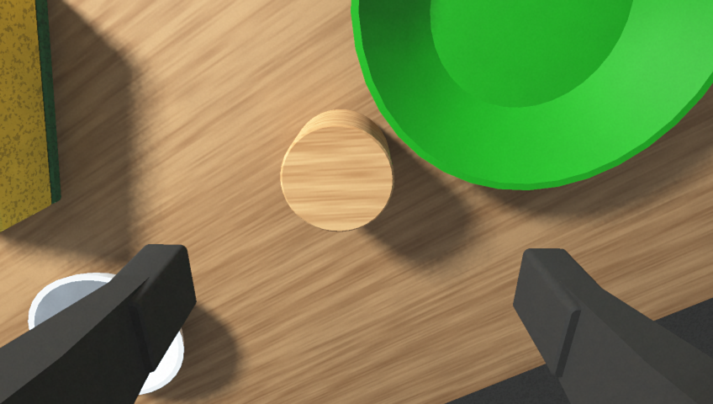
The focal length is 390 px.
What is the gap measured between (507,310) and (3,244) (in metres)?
0.29

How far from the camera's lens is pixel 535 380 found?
1291 millimetres

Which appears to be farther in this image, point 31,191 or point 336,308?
point 336,308

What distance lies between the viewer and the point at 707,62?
0.509ft

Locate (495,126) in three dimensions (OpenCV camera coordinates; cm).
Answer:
(6.4, -3.4, 17.9)

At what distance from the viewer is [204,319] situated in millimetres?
235

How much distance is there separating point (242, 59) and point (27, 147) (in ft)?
0.34

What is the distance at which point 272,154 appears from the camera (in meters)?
0.20

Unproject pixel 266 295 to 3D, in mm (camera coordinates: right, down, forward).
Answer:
(-52, 54, 228)

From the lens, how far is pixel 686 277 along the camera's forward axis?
21.8 centimetres

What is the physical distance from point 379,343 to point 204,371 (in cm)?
11.4

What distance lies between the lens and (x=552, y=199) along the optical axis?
0.20 meters

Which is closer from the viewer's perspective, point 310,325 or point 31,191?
point 31,191

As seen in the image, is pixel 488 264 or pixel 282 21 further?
pixel 488 264

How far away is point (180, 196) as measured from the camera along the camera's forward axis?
0.20 m

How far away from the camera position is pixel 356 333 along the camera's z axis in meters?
0.24

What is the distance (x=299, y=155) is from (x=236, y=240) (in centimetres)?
8.1
